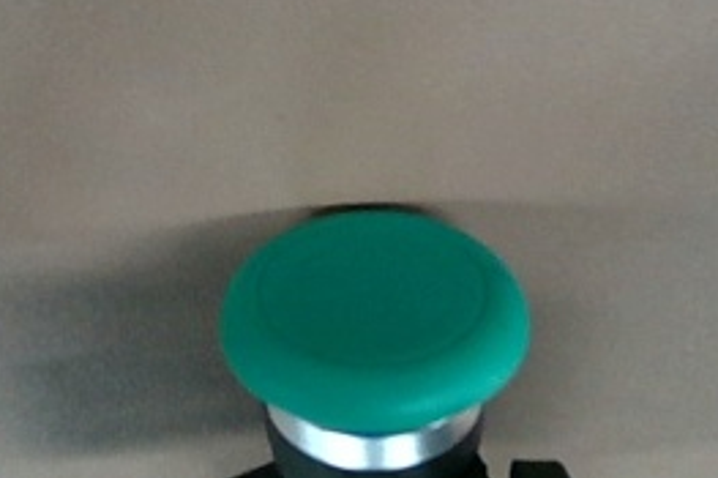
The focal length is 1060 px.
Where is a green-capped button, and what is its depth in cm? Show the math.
Location: (372, 320)
Endpoints: (222, 322), (528, 322)
Span in the image = 528 − 222 = 306 px
Physical span ≈ 3.7 cm
Distance from the camera = focal length × physical span ÷ span in the image = 1060 × 3.7 ÷ 306 = 12.8 cm
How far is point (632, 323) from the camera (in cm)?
15.7
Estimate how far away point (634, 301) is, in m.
0.155
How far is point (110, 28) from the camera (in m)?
0.134
